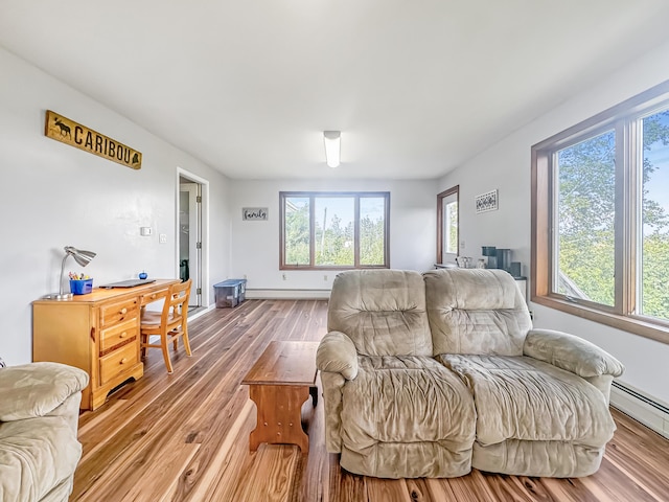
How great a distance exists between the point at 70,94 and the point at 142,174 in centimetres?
98

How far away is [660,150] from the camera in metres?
1.91

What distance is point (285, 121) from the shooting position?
296 centimetres

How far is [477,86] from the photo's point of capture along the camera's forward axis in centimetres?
229

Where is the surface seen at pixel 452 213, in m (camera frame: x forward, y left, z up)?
(5.40, -2.29, 0.72)

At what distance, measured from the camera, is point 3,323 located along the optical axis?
187 centimetres

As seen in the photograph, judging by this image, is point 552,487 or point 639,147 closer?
point 552,487

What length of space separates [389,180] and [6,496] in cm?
580

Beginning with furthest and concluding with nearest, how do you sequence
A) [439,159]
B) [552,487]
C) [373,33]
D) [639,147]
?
[439,159]
[639,147]
[373,33]
[552,487]

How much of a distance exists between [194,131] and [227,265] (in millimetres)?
3018

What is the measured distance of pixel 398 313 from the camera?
204 cm

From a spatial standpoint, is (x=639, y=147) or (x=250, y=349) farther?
(x=250, y=349)

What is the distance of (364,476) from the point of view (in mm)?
1446

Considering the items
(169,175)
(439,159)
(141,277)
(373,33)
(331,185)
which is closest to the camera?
(373,33)

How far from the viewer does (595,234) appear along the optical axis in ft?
7.75

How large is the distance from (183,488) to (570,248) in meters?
3.48

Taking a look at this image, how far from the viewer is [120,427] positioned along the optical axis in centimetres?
182

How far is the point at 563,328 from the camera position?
8.37ft

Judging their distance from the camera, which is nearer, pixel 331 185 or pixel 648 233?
pixel 648 233

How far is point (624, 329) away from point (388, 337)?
1.73 metres

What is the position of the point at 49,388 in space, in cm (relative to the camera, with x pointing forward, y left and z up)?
(118, 121, -58)

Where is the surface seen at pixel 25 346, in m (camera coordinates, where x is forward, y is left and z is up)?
(1.99, 2.21, -0.69)

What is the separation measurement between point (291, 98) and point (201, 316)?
357 cm
